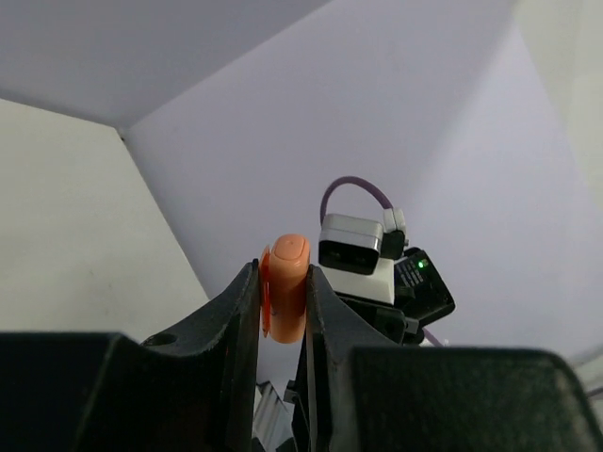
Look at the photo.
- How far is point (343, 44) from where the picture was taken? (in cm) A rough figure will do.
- 81 cm.
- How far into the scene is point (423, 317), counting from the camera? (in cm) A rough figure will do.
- 34 cm.
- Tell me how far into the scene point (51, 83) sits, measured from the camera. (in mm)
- 587 mm.
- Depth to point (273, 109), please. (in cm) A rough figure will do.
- 84 cm.
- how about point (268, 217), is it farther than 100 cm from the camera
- No.
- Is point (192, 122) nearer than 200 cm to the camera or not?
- Yes.
